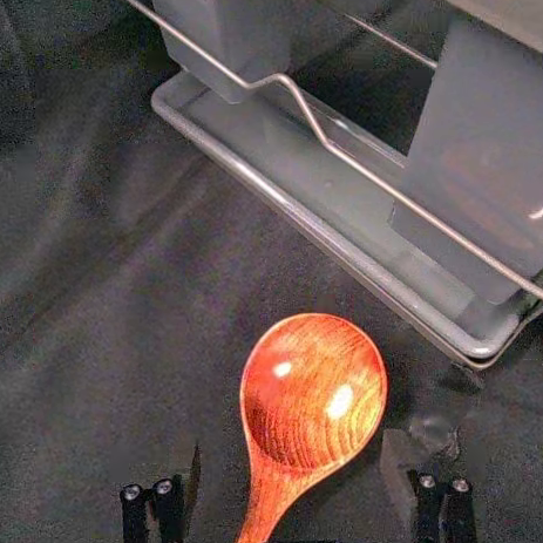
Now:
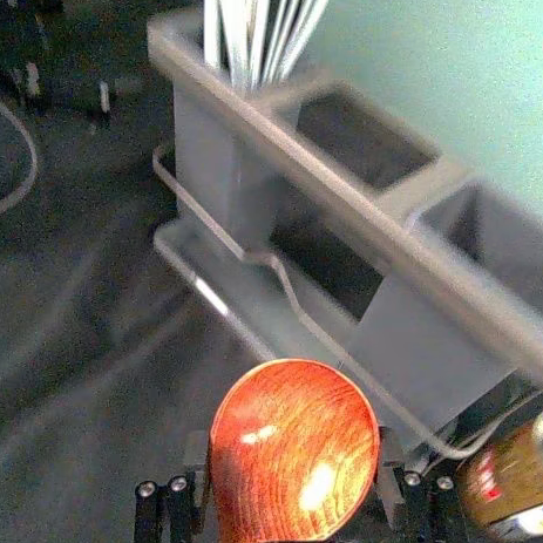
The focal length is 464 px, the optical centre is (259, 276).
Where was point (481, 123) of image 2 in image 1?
out of view
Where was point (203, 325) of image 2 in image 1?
[224, 194]
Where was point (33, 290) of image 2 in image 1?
[29, 185]
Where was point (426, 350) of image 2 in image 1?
[512, 159]
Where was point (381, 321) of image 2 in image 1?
[442, 134]
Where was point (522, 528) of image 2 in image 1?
out of view
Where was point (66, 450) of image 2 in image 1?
[90, 353]
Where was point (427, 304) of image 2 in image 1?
[511, 78]
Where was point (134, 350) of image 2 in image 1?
[149, 235]
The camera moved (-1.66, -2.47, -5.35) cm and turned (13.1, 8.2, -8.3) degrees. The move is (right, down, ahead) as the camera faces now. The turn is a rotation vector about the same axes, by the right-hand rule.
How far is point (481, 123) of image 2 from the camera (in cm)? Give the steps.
Same point in image 1: out of view, so can't triangulate
Depth ≈ 71.9 cm
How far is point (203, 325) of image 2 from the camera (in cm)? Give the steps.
Same point in image 1: (224, 194)
Lens distortion: small
With the camera's turn undone = (224, 194) rotated by (-13.1, -8.2, 8.3) degrees = (162, 291)
Parallax in x = 162 - 203 = -41 px
Pixels from centre = 162 - 259 = -97 px
Depth = (focal length · move right - pixels from centre · move ahead) / parallax = (464 · (-1.66) - (-97) · (-5.35)) / (-41) = (-770.24 - 518.95) / (-41) = -1289.19 / (-41) = 31.4 cm
